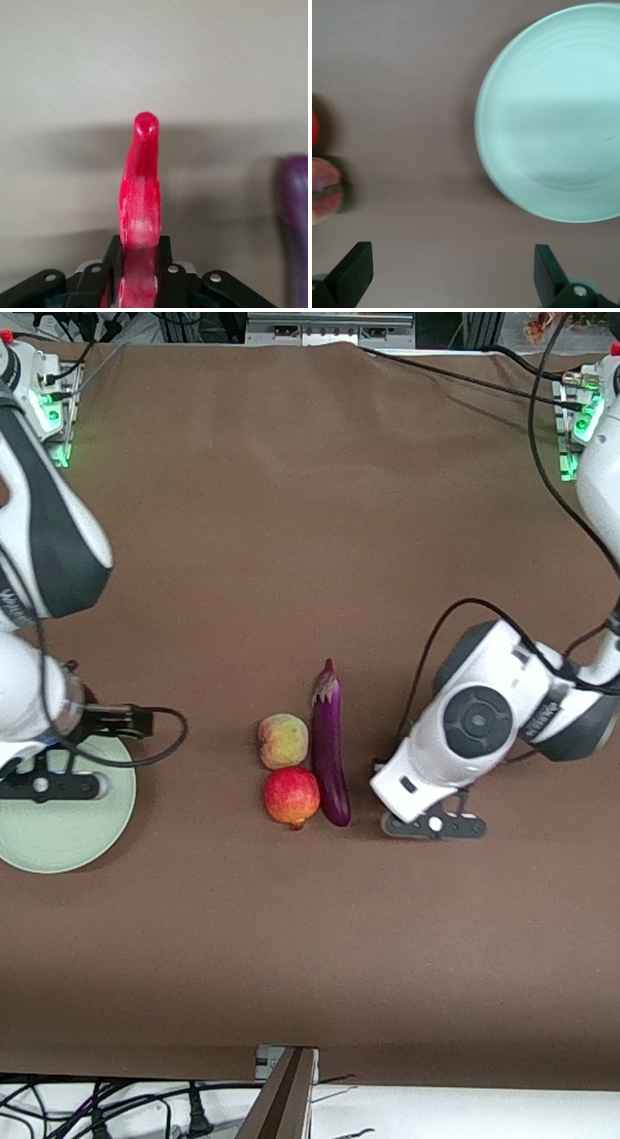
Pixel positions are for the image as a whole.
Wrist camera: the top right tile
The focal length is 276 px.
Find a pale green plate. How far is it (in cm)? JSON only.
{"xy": [586, 112], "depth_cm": 29.9}
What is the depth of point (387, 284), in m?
0.385
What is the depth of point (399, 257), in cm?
37.1
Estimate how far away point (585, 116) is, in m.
0.301
